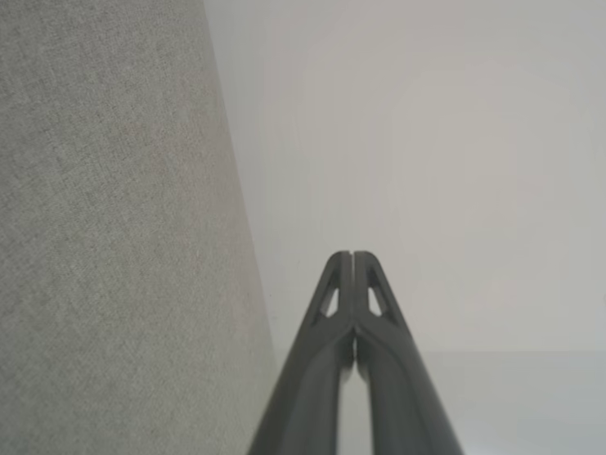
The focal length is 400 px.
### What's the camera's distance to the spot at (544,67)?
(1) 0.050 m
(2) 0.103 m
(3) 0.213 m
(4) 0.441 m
(4)

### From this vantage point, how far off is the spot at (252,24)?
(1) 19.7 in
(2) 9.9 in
(1)

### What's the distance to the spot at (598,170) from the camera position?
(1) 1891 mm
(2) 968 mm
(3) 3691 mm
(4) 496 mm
(4)

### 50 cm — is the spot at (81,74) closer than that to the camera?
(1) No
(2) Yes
(2)

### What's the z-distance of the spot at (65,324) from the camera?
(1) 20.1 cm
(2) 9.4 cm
(1)

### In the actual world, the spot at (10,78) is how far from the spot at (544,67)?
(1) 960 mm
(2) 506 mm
(2)

